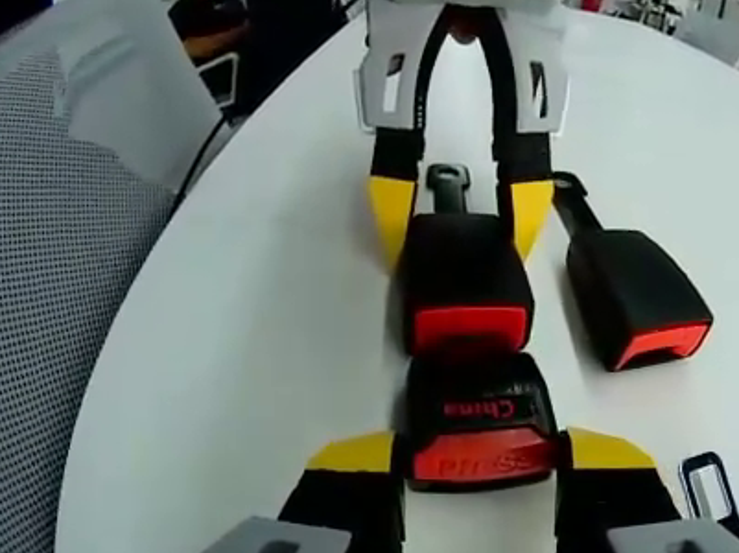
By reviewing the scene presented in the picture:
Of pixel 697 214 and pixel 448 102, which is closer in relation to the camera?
pixel 697 214

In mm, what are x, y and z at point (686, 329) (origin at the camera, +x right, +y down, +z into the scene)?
(126, 23, 119)

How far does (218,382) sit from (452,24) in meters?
0.20

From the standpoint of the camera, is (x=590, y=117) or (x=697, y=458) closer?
(x=697, y=458)

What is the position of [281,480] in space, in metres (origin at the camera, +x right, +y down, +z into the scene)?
(-0.037, 0.075, 0.130)

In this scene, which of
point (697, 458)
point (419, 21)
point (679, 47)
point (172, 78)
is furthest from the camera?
point (679, 47)

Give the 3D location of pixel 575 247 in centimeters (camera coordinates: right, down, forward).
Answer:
(10.0, -1.4, 17.1)

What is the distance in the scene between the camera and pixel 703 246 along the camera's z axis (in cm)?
18.7

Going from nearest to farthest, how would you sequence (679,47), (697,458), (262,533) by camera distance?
(262,533)
(697,458)
(679,47)

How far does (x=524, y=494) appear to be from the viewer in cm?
11.4

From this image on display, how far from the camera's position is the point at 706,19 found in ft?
2.80

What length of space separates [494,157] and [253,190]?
0.18m

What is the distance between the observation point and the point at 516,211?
0.556 feet

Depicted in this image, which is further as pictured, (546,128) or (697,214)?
(697,214)

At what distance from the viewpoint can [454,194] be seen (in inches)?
9.24

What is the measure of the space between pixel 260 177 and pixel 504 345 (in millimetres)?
223

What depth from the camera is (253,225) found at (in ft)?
0.80

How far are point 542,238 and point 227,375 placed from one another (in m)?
0.18

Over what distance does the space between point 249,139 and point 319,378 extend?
267mm

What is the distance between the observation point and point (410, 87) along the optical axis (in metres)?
0.16

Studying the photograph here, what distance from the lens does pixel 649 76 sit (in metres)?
0.45

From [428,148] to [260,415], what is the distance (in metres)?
0.23

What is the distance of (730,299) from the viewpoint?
15.4 centimetres
